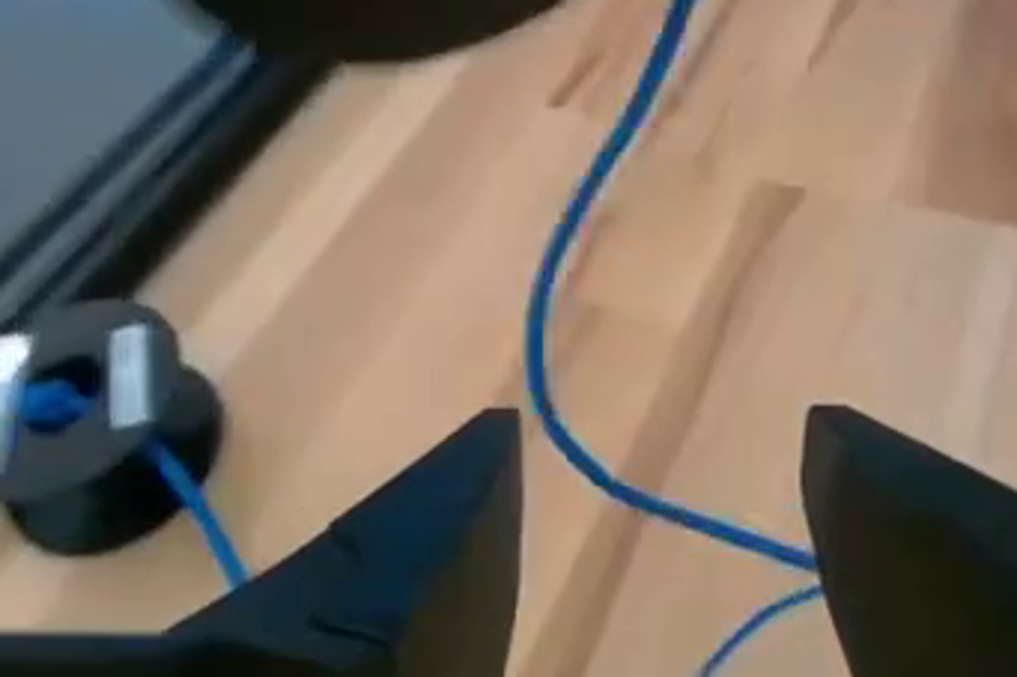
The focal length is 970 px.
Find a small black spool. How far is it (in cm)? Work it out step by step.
Location: (76, 478)
Endpoints: (15, 525), (164, 323)
Size in pixels = √((164 - 15)² + (525 - 323)²) = 251 px
True size ≈ 7.1 cm
Depth = focal length × true size / size in pixels = 970 × 7.1 / 251 = 27.4 cm
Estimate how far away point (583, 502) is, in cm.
26.4
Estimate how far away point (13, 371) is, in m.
0.276
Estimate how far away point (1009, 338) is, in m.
0.279
